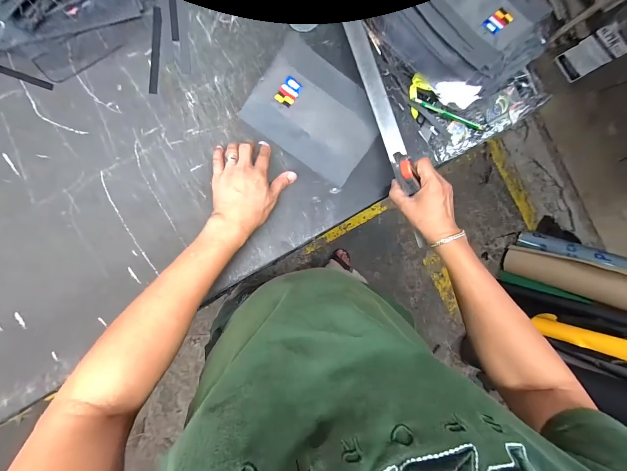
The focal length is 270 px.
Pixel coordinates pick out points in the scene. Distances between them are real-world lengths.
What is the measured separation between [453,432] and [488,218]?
67.79 inches

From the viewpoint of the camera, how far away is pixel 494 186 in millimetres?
1615

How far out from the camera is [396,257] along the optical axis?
4.332 ft

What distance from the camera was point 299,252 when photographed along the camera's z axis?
1.378 metres

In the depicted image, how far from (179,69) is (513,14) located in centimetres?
61.1

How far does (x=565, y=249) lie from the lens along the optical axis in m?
1.364

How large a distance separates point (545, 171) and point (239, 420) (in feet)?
6.405

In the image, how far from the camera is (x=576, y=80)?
1425 mm

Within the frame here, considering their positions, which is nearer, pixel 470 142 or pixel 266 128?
pixel 266 128

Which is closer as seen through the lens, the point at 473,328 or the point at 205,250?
the point at 205,250

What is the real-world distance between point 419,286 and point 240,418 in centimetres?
141.5

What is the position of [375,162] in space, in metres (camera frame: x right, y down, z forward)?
(0.112, -0.132, 0.482)

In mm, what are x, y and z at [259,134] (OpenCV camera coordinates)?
(-95, -179, 474)

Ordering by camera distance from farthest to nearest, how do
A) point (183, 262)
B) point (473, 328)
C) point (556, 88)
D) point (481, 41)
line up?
point (556, 88), point (481, 41), point (473, 328), point (183, 262)

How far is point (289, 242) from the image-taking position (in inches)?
18.77

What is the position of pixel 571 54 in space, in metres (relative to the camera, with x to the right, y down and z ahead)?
(1.349, -0.947, 1.405)

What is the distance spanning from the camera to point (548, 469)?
0.168 meters

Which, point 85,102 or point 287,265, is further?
point 287,265

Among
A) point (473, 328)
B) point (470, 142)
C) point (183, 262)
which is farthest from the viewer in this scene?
point (470, 142)

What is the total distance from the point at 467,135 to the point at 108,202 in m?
0.685

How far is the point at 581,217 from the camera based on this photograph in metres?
1.419

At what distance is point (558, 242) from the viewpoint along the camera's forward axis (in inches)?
54.76

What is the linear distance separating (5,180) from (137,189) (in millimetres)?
188
